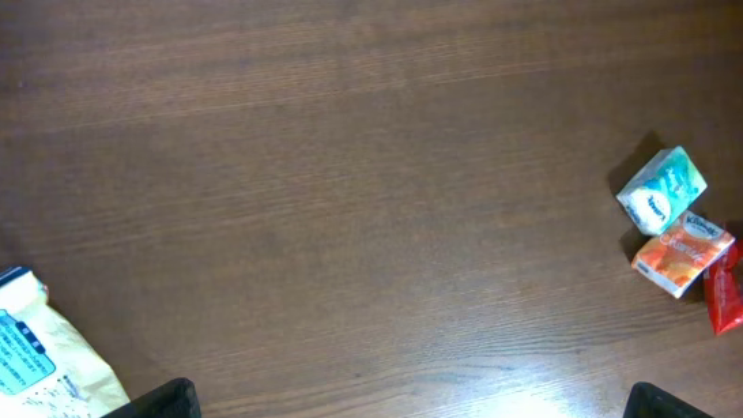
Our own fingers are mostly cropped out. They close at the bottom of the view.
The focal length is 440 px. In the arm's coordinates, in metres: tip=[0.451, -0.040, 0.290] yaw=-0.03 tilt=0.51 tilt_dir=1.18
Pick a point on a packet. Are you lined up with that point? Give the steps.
Packet: pixel (678, 253)
Where the gripper would land: (344, 298)
Gap right in the image ≈ 0.310 m
Gap up in the image ≈ 0.040 m
Image right, in the arm's axes = (cos(yaw), sin(yaw)) = (cos(-0.03), sin(-0.03)) = (1.000, -0.030)
Image up, in the arm's axes = (-sin(yaw), cos(yaw)) = (0.030, 1.000)
Move = gap right × image right + gap up × image up = 0.310 × (1.000, -0.030) + 0.040 × (0.030, 1.000) = (0.311, 0.031) m
Target = tip + move = (0.451, -0.040) + (0.311, 0.031) = (0.762, -0.009) m
Length of the move = √(0.311² + 0.031²) = 0.313 m
Lined up (within 0.02 m)? 0.313 ≥ 0.02, so no
